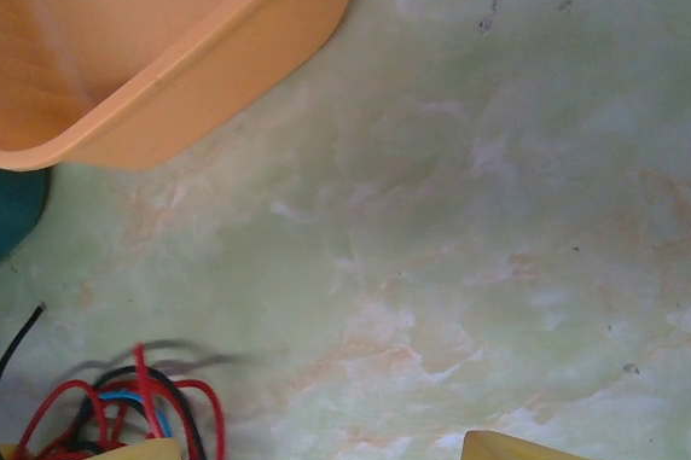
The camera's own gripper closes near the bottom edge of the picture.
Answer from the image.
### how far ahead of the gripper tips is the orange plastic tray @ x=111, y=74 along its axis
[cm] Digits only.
16.0

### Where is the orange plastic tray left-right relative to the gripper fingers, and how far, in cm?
left by 9.3

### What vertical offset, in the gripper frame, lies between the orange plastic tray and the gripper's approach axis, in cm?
up by 6.6

